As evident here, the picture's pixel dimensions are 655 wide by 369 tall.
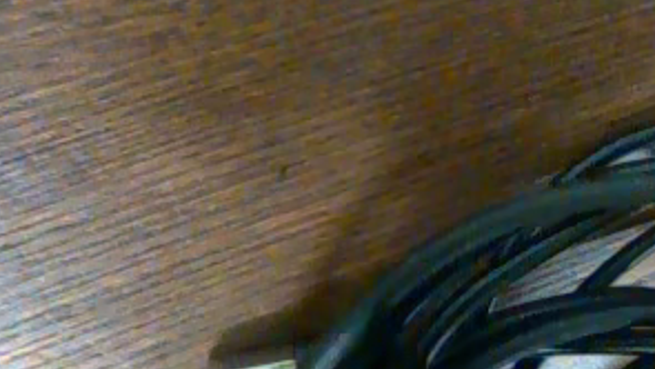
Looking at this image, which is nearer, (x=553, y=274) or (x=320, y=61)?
(x=320, y=61)

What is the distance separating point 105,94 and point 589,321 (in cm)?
7.0

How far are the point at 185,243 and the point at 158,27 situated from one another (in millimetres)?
28

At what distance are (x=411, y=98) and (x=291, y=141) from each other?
1.7cm

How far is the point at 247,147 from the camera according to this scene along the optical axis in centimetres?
9.2

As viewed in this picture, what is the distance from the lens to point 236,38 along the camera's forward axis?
3.37 inches

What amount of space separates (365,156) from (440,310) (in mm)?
24

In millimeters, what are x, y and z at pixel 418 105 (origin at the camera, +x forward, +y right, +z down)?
(95, 12, -10)

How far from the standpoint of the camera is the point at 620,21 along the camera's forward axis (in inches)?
3.81

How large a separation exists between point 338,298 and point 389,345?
0.011 m

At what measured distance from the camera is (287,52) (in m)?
0.088

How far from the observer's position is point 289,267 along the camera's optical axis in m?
0.102

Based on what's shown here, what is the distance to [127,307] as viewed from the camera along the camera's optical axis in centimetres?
9.9

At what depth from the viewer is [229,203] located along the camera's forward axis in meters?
0.095

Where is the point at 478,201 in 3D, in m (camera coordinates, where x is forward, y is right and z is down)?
(0.104, 0.022, 0.002)

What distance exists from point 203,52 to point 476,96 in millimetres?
36

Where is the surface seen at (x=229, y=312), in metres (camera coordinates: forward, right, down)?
(0.103, -0.013, 0.018)

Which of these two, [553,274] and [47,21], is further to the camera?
[553,274]

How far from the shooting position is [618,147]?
0.343 ft

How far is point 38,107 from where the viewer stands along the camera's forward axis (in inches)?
3.33
